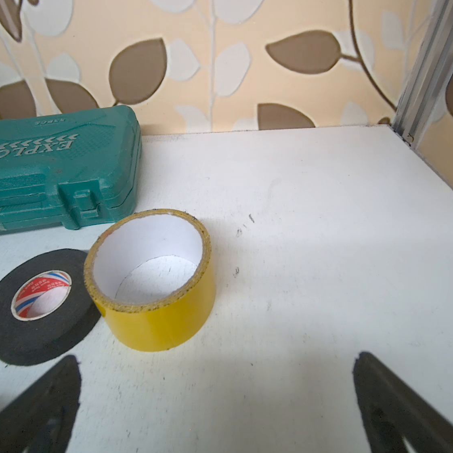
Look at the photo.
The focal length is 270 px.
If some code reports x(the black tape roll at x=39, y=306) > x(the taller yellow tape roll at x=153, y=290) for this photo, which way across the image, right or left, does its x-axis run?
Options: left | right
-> left
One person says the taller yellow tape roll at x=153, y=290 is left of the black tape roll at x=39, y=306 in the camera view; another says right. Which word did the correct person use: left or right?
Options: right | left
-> right
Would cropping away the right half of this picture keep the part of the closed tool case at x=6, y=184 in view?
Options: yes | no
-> yes
